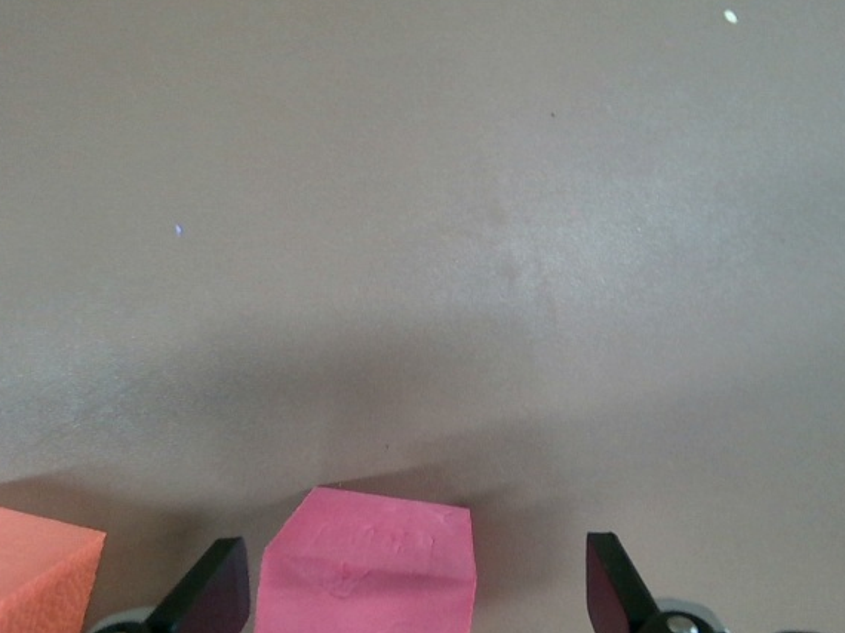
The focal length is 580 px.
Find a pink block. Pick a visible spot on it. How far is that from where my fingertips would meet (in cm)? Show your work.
Where the fingertips would meet: pixel (417, 545), depth ≈ 16.4 cm
Pink block: pixel (368, 577), depth ≈ 15.8 cm
Ahead = object depth - fingertip depth = 15.8 - 16.4 = -0.6 cm
Right of the fingertips ≈ -1.3 cm
Down from the fingertips ≈ 0.7 cm
Distance = √(ahead² + right² + down²) = √((-0.6)² + (-1.3)² + 0.7²) = 1.6 cm
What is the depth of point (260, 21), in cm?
20.9
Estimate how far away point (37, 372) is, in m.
0.211
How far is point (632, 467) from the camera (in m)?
0.216
